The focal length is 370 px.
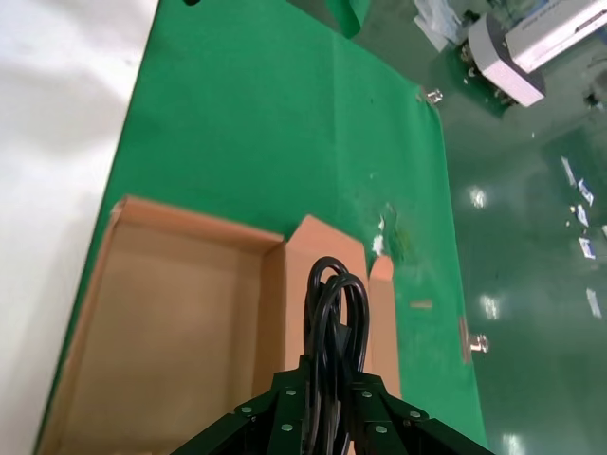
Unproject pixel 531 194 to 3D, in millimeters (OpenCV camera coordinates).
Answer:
(1644, -256, 2681)

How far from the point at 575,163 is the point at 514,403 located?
2.591 metres

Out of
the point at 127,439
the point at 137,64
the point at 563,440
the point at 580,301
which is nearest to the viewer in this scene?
the point at 127,439

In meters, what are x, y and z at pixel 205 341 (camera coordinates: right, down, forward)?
(-0.107, 0.119, 0.395)

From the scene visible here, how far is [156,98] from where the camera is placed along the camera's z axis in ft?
1.488

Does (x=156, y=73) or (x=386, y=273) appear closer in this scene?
(x=156, y=73)

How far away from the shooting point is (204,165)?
1.514 feet

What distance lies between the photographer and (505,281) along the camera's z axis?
2137 millimetres

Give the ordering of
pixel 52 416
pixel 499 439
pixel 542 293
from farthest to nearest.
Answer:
pixel 542 293, pixel 499 439, pixel 52 416

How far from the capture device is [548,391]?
79.63 inches

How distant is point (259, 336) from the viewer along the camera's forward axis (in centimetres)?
42.3

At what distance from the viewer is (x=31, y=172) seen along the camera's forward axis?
0.350 metres

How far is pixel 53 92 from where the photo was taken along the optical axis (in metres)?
0.386

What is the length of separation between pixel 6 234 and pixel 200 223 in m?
0.169

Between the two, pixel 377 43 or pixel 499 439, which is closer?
pixel 499 439

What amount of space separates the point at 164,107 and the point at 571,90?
4923 mm

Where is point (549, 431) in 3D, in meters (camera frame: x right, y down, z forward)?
(1.266, 1.048, 1.906)

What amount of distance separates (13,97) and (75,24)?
4.89 inches

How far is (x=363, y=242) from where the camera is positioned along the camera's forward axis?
57.0cm

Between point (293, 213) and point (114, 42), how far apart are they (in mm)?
305

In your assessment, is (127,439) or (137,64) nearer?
(127,439)

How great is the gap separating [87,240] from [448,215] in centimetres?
60.6

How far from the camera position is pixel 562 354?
2.223m
